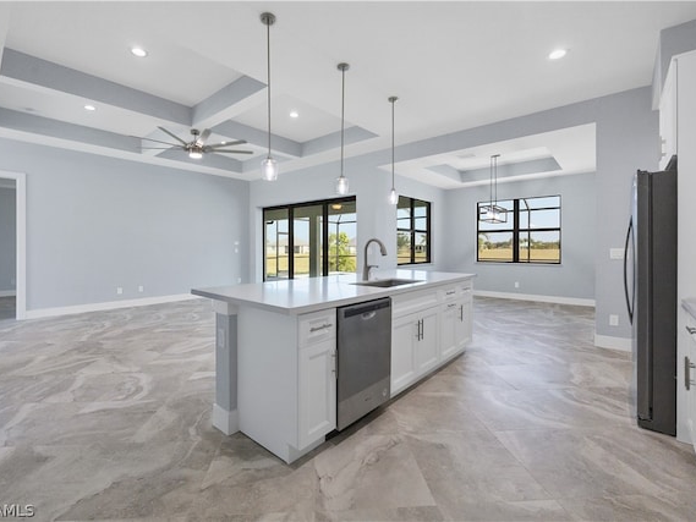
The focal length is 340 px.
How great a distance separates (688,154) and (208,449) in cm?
349

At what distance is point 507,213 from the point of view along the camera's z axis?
319 inches

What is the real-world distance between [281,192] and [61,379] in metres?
5.74

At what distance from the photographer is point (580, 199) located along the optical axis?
23.4 feet

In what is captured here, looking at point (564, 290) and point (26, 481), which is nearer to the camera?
point (26, 481)

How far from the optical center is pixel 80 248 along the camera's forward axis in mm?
5895

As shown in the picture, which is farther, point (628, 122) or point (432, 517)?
point (628, 122)

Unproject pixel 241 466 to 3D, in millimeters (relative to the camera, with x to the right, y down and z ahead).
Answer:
(-579, 1113, 1828)

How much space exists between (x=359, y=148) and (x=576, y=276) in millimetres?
5183

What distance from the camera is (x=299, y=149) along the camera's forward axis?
6.57 meters

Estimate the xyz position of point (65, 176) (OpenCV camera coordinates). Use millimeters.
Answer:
(-4881, -1456, 5735)

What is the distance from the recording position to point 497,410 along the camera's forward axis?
253cm

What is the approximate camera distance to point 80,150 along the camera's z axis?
5864 mm

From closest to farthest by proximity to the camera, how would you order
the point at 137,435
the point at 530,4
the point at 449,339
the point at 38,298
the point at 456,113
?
the point at 137,435, the point at 530,4, the point at 449,339, the point at 456,113, the point at 38,298

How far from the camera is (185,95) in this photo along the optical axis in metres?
4.51

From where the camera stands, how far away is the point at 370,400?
230 cm

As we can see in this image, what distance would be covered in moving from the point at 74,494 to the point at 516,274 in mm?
8205

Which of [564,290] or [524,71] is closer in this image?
[524,71]

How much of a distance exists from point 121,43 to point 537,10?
12.2ft

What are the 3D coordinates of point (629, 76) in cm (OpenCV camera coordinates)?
(293, -193, 364)

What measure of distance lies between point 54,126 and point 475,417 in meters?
6.92

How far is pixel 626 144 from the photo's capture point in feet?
12.9

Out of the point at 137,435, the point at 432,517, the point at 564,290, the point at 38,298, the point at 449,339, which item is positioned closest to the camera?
the point at 432,517
